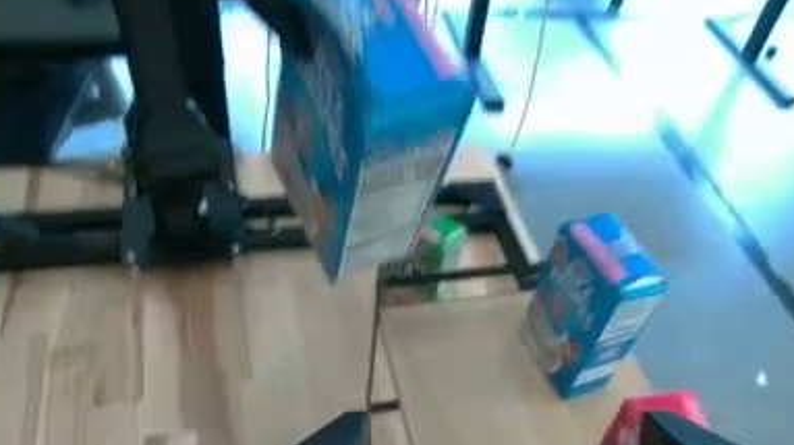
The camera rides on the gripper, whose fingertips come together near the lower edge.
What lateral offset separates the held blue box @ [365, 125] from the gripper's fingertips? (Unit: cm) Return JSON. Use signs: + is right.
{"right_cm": -3.7}

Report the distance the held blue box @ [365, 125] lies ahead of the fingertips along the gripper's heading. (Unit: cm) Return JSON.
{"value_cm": 12.1}

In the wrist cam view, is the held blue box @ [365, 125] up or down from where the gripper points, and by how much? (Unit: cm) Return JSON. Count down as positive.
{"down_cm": -4.0}

